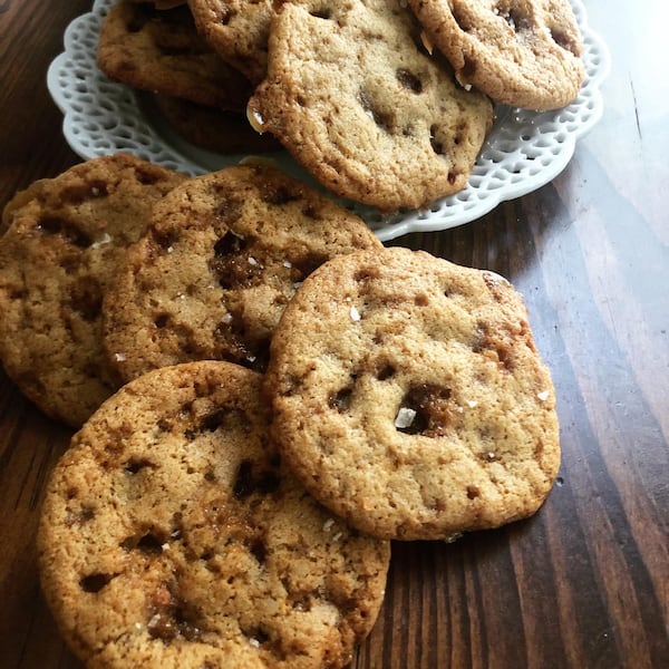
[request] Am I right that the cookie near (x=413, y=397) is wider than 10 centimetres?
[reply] Nope
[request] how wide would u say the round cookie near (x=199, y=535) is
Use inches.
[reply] 3.1
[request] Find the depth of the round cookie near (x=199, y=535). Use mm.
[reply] 284
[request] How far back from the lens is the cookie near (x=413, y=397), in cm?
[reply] 30.3
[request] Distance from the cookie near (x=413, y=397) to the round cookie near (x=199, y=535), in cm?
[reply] 6.2
